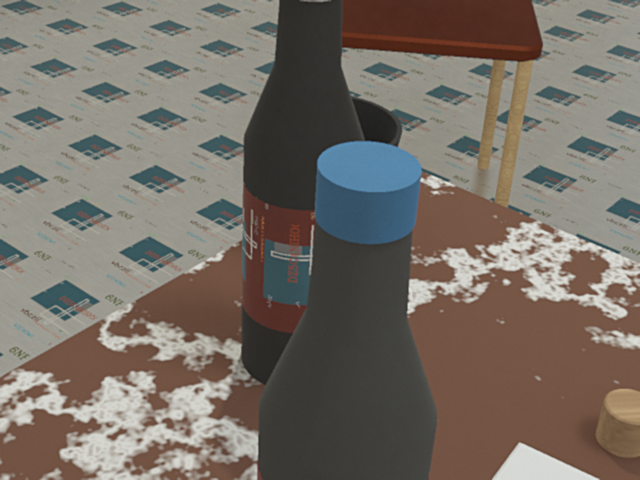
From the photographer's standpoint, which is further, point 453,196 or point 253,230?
point 453,196

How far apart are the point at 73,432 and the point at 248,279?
11.8 cm

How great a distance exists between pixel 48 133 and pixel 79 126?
78 millimetres

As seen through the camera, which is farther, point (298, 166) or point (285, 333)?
point (285, 333)

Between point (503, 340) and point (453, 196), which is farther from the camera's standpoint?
point (453, 196)

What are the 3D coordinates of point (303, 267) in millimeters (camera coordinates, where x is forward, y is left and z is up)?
(513, 8, -14)

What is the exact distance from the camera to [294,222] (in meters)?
0.50

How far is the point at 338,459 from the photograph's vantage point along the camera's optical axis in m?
0.32

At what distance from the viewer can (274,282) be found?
521 mm

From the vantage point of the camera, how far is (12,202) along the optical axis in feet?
7.17

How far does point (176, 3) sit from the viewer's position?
322.4 centimetres

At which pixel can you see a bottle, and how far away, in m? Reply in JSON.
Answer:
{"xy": [354, 335], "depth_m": 0.308}

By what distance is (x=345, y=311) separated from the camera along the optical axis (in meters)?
0.30

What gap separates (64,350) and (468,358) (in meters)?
0.23

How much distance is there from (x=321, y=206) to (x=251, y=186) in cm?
21.2

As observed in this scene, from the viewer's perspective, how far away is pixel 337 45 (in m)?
0.47

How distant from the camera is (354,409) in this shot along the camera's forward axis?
315 mm

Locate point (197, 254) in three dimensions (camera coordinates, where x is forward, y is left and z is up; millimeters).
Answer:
(2054, 245, -29)
